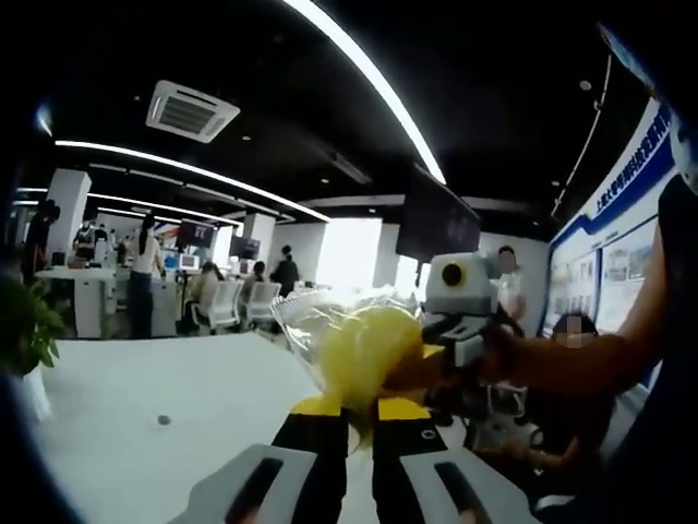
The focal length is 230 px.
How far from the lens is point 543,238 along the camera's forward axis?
251.2 cm

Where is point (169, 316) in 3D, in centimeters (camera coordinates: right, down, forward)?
(-237.1, 43.5, 211.7)

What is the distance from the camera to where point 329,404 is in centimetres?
9.6

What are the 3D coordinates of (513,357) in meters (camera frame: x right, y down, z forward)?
(0.201, 0.101, 0.244)

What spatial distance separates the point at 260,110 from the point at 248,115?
0.175 metres

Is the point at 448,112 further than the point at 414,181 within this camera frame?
Yes

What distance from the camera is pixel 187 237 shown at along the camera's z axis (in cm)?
240.8

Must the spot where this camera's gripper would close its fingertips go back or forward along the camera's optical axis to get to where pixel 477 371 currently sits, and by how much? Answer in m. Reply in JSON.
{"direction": "forward", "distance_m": 0.108}

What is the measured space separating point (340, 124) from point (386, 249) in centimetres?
247.9

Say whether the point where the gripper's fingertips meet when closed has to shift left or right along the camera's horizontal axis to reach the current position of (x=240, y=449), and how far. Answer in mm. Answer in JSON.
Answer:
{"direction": "left", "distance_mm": 252}

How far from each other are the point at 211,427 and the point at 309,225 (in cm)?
484.1

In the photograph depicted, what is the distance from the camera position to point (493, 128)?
4.879 feet

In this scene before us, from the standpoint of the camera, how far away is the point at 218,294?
2111 mm

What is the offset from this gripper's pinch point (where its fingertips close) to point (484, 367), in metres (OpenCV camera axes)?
(0.152, 0.053, 0.110)

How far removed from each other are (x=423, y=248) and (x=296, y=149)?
8.451ft

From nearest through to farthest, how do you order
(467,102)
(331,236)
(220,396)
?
(220,396) < (467,102) < (331,236)

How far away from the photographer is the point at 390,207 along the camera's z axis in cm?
390.9

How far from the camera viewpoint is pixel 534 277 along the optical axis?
253.8 cm

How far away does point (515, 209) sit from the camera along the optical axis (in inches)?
92.03

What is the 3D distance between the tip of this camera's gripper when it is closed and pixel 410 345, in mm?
34

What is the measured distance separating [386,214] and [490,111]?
2931mm

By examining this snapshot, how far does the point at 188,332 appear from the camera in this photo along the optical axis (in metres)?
2.108

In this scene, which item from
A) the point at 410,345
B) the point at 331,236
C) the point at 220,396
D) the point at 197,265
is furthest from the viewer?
the point at 331,236

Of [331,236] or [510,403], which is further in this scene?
[331,236]

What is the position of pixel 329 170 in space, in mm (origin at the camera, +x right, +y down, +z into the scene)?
(-443, -1597, 3069)

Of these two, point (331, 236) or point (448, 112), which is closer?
point (448, 112)

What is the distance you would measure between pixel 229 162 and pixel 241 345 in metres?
3.289
